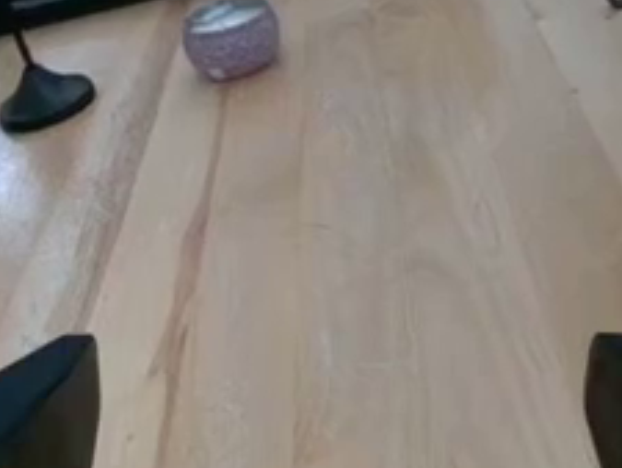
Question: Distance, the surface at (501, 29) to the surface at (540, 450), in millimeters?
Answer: 320 mm

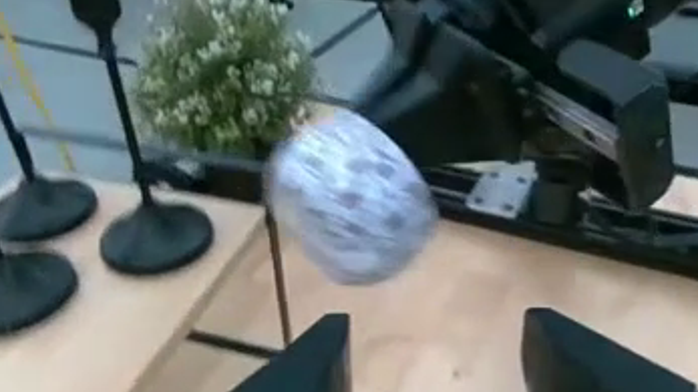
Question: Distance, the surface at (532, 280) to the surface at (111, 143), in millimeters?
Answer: 2257 mm

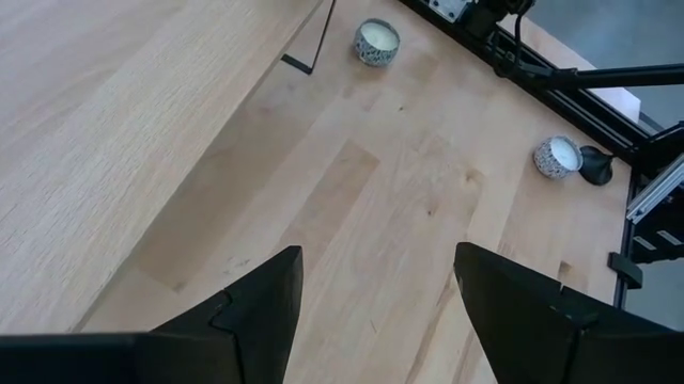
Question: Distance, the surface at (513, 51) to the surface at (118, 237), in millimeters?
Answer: 618 mm

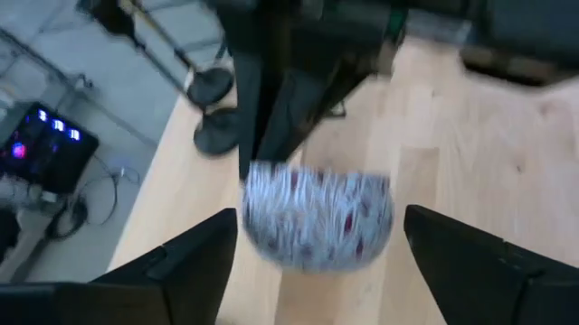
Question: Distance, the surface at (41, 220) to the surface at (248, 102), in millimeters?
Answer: 2363 mm

